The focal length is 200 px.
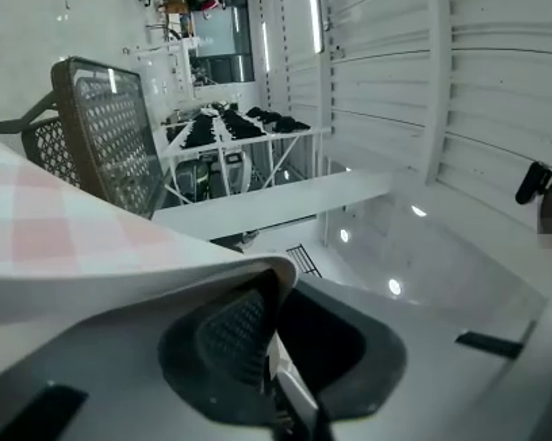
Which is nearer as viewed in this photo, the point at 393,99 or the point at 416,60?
the point at 416,60

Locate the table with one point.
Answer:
(108, 133)

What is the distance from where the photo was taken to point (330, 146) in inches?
117.33

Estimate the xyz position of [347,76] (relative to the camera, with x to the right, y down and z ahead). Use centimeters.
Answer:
(93.6, -179.1, 209.7)

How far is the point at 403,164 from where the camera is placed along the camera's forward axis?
2.038 m

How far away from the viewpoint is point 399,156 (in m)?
2.045

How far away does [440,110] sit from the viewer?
1.341 meters

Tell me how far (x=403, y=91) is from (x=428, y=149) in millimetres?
658

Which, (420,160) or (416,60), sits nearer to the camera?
(416,60)

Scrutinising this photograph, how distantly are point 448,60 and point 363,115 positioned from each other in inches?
47.21

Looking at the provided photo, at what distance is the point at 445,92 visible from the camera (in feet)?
4.071

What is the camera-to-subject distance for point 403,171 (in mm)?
2003

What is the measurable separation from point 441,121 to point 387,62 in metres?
0.856

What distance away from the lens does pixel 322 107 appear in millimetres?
2661

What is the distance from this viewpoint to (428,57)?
1224 millimetres

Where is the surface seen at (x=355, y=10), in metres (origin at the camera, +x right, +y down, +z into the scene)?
(0.950, -2.319, 1.459)

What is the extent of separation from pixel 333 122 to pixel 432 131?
4.907 feet
